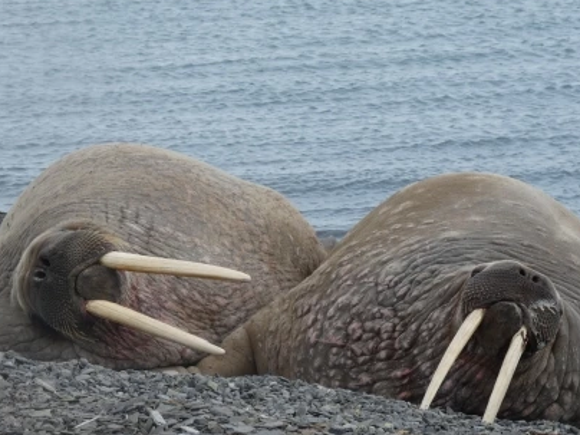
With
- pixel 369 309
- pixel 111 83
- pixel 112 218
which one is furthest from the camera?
pixel 111 83

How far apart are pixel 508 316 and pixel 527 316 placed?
0.26 ft

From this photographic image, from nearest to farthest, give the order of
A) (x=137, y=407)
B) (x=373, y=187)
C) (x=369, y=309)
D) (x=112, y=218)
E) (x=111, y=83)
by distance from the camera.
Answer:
(x=137, y=407)
(x=369, y=309)
(x=112, y=218)
(x=373, y=187)
(x=111, y=83)

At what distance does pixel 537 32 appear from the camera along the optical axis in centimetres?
7273

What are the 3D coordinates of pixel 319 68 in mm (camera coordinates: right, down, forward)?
(660, -3348, 64829)

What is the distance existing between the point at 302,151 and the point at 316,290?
34221mm

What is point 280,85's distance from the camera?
61.2m

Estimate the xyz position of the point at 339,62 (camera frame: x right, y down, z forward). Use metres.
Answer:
(1.14, -3.56, 66.45)

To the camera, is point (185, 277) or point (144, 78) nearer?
point (185, 277)

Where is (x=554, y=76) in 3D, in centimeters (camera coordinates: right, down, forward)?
(566, -301, 6176)

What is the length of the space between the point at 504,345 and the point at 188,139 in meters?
39.7

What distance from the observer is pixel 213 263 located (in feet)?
53.8

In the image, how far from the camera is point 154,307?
50.7 feet

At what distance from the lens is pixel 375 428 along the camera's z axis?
10916 millimetres

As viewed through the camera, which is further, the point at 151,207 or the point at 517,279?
the point at 151,207

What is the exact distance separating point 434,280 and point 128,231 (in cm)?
303

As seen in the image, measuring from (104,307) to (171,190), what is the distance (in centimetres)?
299

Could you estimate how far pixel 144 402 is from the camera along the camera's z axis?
11087 millimetres

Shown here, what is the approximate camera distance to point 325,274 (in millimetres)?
14670

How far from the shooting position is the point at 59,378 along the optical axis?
12.2 m

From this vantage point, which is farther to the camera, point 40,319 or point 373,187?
point 373,187

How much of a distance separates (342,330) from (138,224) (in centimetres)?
267

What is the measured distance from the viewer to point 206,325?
16.0 m
